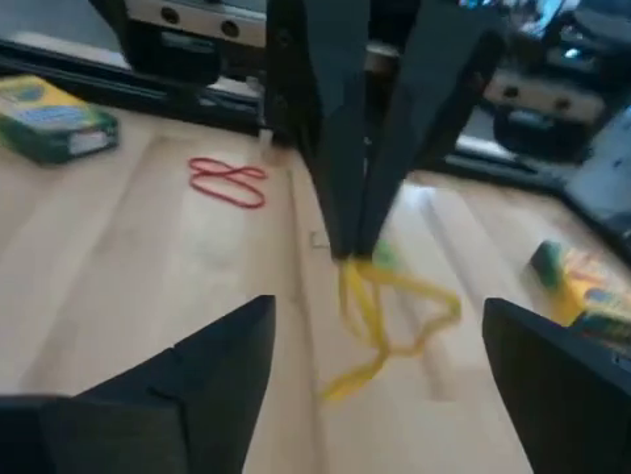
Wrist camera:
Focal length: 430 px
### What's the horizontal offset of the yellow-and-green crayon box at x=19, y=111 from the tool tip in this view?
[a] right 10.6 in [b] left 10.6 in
b

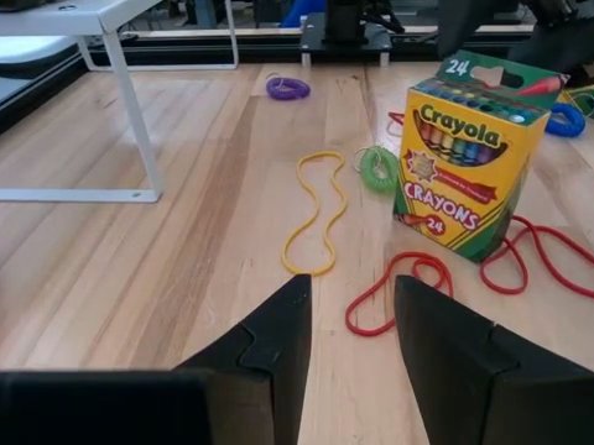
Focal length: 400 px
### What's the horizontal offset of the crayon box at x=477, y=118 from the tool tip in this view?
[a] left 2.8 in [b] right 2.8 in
b

